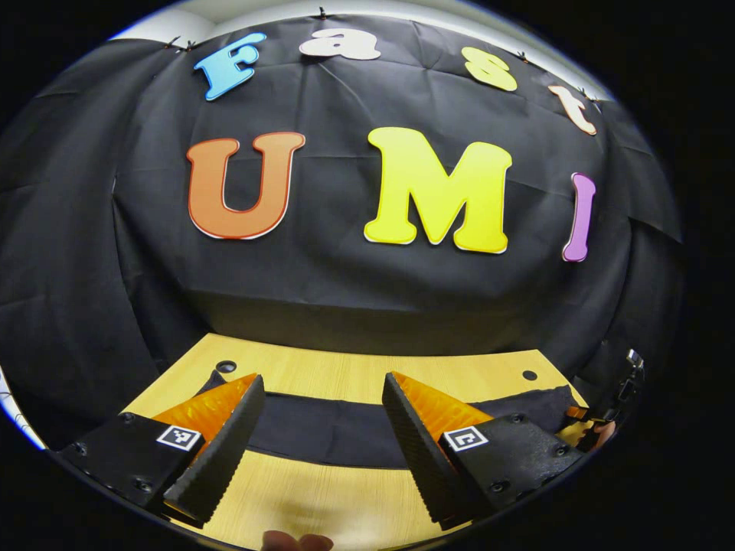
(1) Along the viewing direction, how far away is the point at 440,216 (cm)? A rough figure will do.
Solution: 52
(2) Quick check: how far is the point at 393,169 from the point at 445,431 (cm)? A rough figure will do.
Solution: 53
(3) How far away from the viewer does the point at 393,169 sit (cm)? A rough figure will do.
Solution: 49
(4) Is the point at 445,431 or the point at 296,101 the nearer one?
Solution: point at 445,431
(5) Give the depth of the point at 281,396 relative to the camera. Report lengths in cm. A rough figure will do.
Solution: 43
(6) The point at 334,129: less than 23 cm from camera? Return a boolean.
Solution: false
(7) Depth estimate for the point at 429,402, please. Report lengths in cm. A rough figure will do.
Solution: 11
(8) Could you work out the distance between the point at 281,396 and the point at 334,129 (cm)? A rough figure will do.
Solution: 68
